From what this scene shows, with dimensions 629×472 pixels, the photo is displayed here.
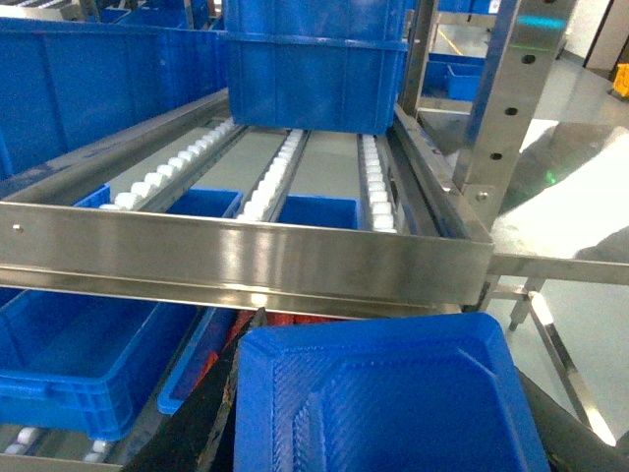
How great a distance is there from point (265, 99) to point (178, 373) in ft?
1.722

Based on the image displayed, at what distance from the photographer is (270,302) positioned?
38.6 centimetres

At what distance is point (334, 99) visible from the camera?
747mm

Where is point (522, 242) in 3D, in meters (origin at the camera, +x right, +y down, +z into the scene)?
(0.292, -0.005, 0.581)

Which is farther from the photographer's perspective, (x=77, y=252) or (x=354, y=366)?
(x=77, y=252)

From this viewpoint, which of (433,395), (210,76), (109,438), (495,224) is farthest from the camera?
(210,76)

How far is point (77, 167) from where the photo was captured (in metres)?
0.462

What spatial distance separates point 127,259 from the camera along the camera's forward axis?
36.9cm

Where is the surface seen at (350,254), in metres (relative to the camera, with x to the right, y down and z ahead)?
(0.024, 0.007, 0.349)

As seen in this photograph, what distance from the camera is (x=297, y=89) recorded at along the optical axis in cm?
74.4

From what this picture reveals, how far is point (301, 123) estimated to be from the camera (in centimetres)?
77.8

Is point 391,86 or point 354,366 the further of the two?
point 391,86

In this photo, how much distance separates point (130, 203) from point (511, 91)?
414 mm

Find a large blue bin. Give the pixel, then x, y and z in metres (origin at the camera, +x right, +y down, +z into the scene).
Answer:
(315, 78), at (-0.013, -0.310, 0.730)

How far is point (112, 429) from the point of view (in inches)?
28.07

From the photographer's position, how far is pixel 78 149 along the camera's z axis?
0.508 m

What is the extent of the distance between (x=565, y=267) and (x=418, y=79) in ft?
2.041

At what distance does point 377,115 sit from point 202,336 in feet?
1.782
